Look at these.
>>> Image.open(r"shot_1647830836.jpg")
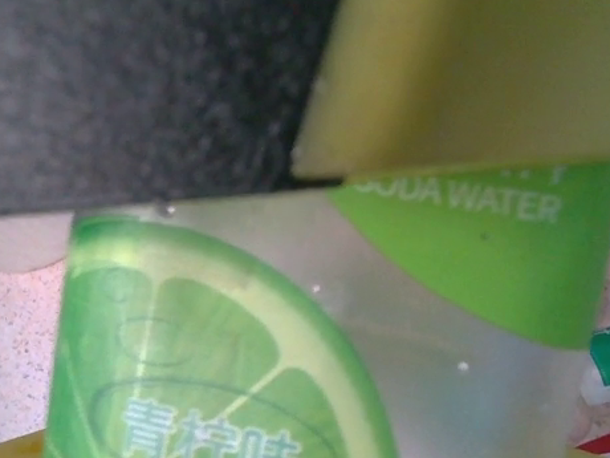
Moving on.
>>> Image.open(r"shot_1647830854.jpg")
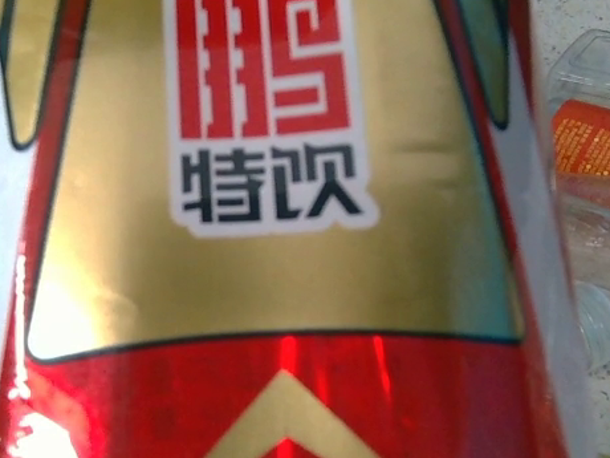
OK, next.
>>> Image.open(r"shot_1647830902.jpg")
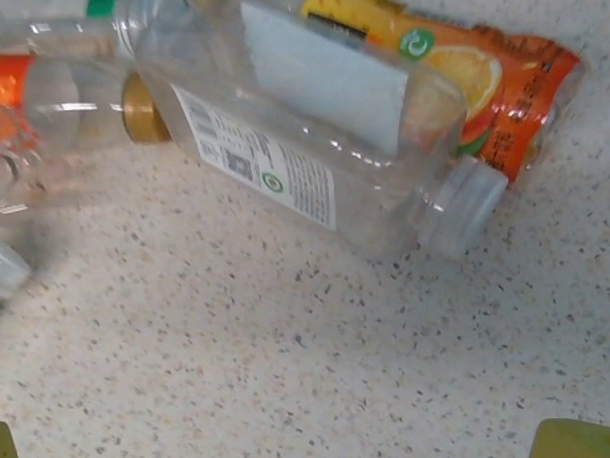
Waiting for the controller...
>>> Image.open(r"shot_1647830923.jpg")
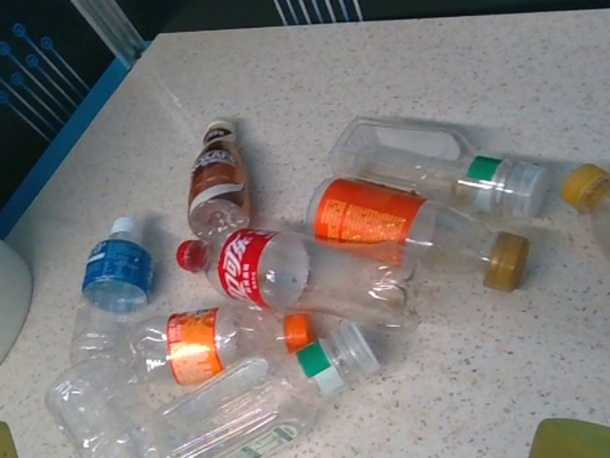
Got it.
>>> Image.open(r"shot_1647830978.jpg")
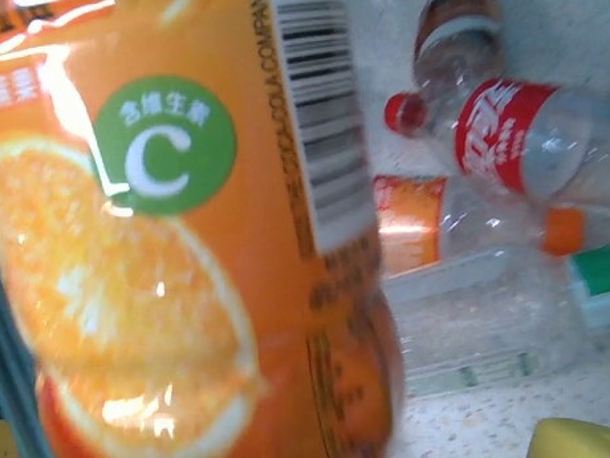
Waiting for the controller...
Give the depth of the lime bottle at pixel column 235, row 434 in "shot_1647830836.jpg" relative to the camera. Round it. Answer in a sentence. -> The distance between the camera and the lime bottle at pixel column 235, row 434 in "shot_1647830836.jpg" comes out to 5 centimeters.
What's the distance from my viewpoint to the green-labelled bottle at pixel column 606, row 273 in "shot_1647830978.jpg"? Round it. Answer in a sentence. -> As far as I can tell, the green-labelled bottle at pixel column 606, row 273 in "shot_1647830978.jpg" is 24 centimeters from the camera.
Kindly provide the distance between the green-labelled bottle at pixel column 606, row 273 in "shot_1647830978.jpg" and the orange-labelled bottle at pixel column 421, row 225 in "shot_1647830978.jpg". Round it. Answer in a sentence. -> The 3D distance between the green-labelled bottle at pixel column 606, row 273 in "shot_1647830978.jpg" and the orange-labelled bottle at pixel column 421, row 225 in "shot_1647830978.jpg" comes to 9 centimeters.
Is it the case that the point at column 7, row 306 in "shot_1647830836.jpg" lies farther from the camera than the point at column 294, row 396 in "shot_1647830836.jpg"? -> Yes.
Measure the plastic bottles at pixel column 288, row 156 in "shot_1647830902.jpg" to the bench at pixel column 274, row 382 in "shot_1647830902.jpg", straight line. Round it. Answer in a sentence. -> In the real scene, the plastic bottles at pixel column 288, row 156 in "shot_1647830902.jpg" and the bench at pixel column 274, row 382 in "shot_1647830902.jpg" are separated by 10 centimeters, point to point.
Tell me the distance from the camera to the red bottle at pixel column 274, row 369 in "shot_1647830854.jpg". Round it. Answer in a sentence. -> In camera coordinates, the red bottle at pixel column 274, row 369 in "shot_1647830854.jpg" has a depth of 5 centimeters.
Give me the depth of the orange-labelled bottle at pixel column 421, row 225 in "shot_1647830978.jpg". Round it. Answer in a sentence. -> The distance from the camera to the orange-labelled bottle at pixel column 421, row 225 in "shot_1647830978.jpg" is 29 centimeters.
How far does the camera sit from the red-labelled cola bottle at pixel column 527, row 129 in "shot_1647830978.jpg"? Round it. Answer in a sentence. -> Looking through the camera, the red-labelled cola bottle at pixel column 527, row 129 in "shot_1647830978.jpg" is about 28 centimeters away.
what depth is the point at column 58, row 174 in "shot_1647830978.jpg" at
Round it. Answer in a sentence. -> The point at column 58, row 174 in "shot_1647830978.jpg" is at a depth of 6 centimeters.
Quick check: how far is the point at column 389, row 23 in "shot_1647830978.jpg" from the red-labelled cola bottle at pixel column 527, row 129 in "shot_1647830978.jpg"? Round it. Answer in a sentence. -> The point at column 389, row 23 in "shot_1647830978.jpg" and the red-labelled cola bottle at pixel column 527, row 129 in "shot_1647830978.jpg" are 25 centimeters apart.
